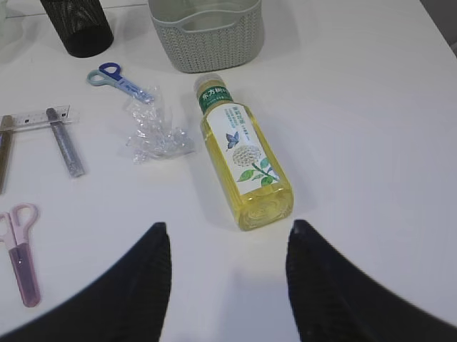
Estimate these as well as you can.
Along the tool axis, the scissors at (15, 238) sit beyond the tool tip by 21.6 cm.
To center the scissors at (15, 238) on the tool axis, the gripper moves 22.3 cm to the left and 16.2 cm down.
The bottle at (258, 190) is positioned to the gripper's right.
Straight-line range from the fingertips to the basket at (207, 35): 38.4 cm.
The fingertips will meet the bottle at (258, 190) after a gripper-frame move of 3.2 cm to the right, 8.5 cm down and 17.7 cm forward.
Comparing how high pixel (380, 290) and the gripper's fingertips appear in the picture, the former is lower.
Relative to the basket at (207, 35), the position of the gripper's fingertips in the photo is lower.
